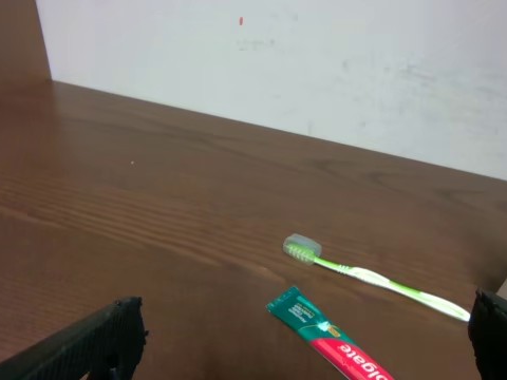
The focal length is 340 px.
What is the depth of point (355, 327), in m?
0.29
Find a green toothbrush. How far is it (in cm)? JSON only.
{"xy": [301, 247], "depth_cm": 35.5}
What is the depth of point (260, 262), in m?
0.34
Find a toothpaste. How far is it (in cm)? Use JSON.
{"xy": [292, 307], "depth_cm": 29.1}
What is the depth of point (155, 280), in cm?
30.2
